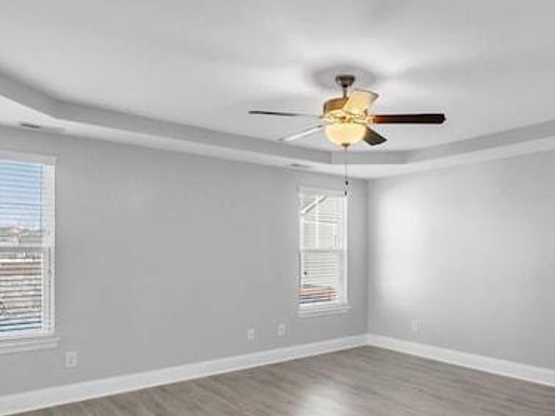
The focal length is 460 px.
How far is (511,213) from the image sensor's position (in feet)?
15.8

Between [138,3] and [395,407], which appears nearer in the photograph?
[138,3]

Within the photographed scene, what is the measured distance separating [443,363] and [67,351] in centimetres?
404

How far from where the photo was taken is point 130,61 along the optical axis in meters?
3.16

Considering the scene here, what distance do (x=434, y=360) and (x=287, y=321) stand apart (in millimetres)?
1901

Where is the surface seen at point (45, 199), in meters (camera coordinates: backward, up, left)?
(-4.46, 0.06, 2.02)

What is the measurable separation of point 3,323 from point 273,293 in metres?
2.69

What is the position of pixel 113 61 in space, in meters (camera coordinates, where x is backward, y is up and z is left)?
(-3.18, 0.91, 1.01)

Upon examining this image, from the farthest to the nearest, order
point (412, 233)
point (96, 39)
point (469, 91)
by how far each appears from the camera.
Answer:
point (412, 233), point (469, 91), point (96, 39)

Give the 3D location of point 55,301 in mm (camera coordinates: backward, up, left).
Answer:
(-4410, -853, 1950)

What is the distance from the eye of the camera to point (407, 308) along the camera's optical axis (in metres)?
5.98

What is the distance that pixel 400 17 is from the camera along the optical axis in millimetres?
2364

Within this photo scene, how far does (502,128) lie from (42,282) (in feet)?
14.8

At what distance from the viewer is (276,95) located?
367 cm

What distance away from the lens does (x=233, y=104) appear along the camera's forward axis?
13.0 ft

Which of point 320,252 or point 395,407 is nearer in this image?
point 395,407

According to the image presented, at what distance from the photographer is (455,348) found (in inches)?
209

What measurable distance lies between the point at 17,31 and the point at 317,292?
442cm

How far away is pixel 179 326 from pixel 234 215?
1.37 metres

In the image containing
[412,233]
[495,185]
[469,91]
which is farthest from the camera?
[412,233]

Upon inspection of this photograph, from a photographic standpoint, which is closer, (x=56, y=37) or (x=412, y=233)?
(x=56, y=37)

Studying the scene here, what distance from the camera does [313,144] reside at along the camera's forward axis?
5285 mm

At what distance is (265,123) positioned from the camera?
447 centimetres
